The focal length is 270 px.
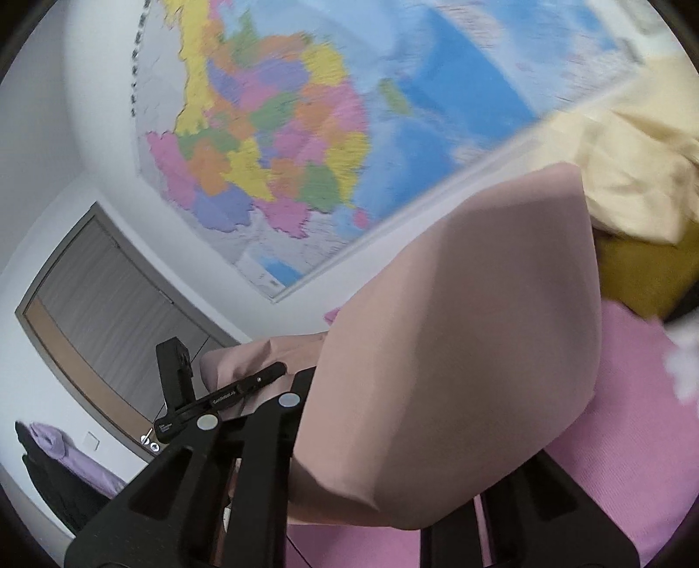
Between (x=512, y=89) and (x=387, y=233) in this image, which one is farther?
(x=387, y=233)

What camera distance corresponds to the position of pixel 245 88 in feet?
0.888

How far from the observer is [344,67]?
8.46 inches

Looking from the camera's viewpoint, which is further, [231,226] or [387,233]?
[231,226]

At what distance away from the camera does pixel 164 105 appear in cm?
33.3

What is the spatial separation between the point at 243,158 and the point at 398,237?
0.281 m

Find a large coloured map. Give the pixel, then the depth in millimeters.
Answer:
(284,153), 343 millimeters

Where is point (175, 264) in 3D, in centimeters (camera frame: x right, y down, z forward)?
(-81.7, -8.3, 106.0)

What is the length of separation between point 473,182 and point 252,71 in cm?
30.2

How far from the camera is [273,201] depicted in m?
0.436

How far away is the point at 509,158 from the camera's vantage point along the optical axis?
20.5 cm

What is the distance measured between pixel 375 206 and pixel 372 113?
0.131 meters

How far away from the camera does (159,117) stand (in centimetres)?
36.3

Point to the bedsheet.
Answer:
(634, 415)

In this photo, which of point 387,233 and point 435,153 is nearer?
point 435,153

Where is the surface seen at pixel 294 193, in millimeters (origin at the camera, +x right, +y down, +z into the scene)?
(-89, -140, 400)

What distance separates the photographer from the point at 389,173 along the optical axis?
304mm

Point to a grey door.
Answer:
(101, 315)

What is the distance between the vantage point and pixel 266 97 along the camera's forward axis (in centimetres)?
27.5

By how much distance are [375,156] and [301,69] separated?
0.141 metres

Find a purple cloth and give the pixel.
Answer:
[66, 446]
